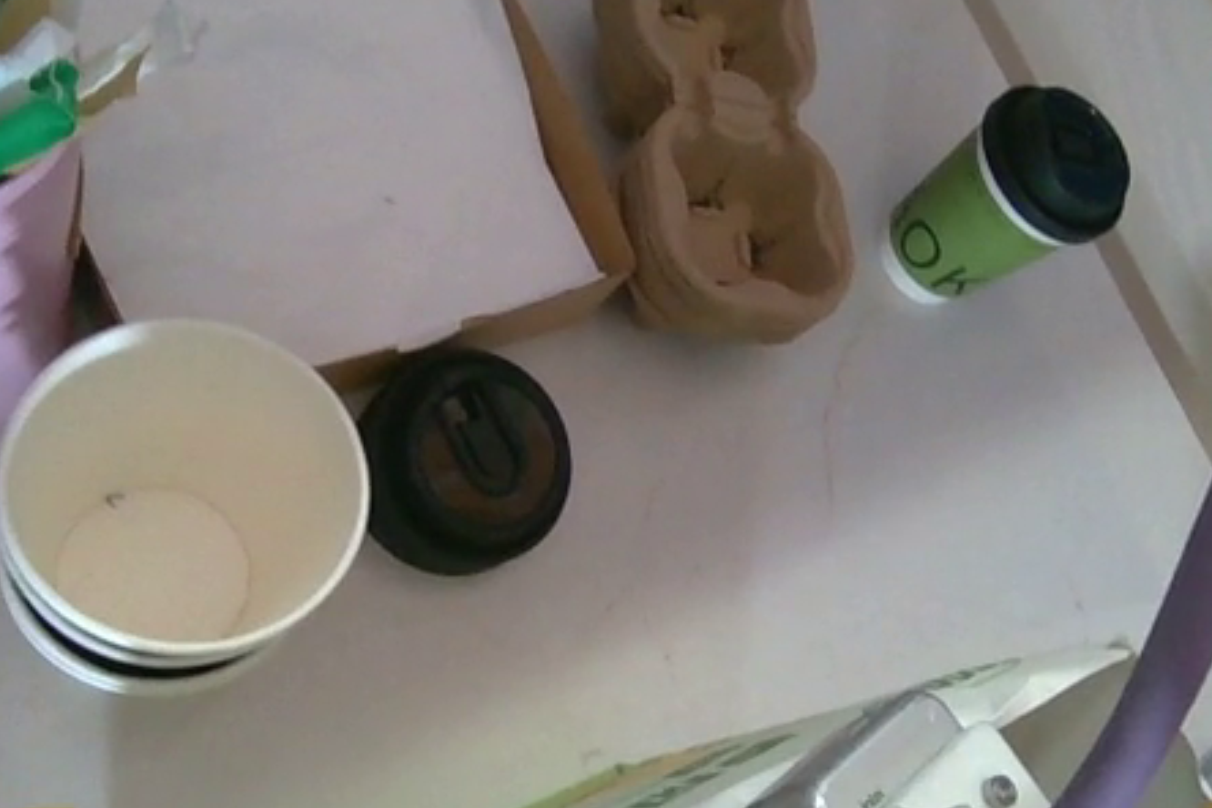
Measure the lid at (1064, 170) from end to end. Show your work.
Actual size ≈ 8.4 cm
Edge pixels: (1012, 92), (1105, 230)
Apparent size = √((1105 − 1012)² + (230 − 92)²) = 166 px
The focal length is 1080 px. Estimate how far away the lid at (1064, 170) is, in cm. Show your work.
Depth = focal length × actual size / apparent size = 1080 × 8.4 / 166 = 54.7 cm
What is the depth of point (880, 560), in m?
0.556
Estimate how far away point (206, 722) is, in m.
0.391
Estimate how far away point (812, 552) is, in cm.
53.8
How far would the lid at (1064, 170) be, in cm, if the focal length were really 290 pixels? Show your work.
Depth = focal length × actual size / apparent size = 290 × 8.4 / 166 = 14.7 cm
